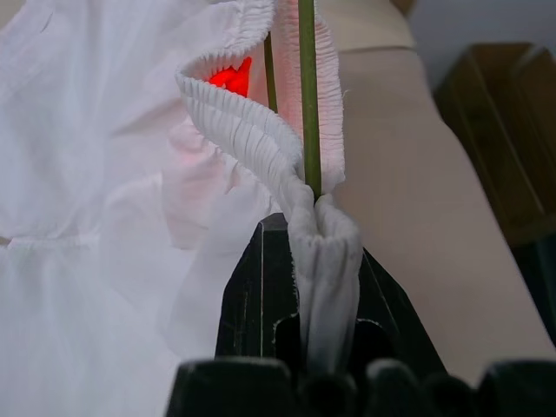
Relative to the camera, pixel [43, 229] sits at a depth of 27.0 cm.
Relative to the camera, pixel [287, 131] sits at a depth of 8.6 cm.
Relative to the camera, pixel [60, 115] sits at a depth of 31.5 cm.
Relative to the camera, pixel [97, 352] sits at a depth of 23.6 cm.
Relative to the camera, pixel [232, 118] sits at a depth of 9.6 cm.
